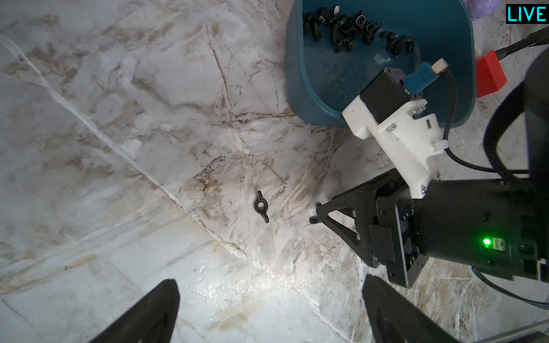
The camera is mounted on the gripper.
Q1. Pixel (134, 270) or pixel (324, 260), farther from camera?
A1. Pixel (324, 260).

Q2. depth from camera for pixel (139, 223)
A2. 7.6 in.

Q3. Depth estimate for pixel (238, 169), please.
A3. 8.7 in.

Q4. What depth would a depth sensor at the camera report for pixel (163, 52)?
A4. 8.0 in.

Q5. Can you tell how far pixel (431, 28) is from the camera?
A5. 10.5 in.

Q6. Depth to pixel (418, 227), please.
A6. 5.5 in.

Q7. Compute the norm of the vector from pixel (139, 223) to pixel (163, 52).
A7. 6.6 in.

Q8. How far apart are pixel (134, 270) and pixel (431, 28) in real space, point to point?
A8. 18.1 in.

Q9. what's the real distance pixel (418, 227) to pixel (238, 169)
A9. 6.8 in.

